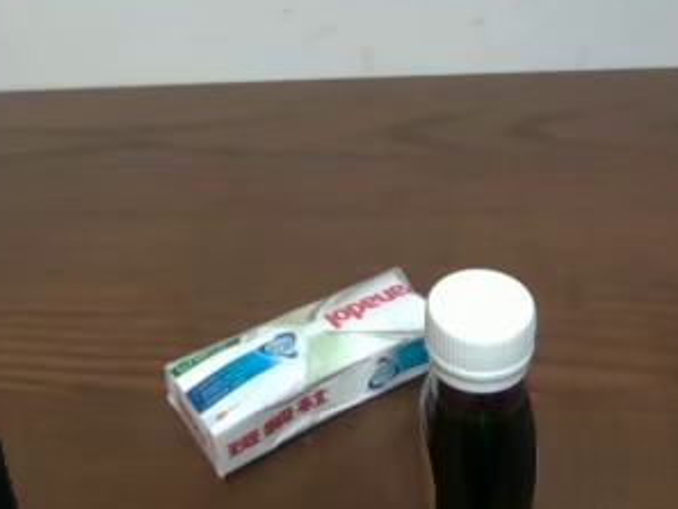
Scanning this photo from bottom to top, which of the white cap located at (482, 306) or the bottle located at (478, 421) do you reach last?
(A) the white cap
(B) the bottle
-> (A)
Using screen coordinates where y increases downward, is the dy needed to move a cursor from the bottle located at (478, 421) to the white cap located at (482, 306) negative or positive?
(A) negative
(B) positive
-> (A)
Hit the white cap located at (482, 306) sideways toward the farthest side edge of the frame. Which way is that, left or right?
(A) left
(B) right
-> (A)
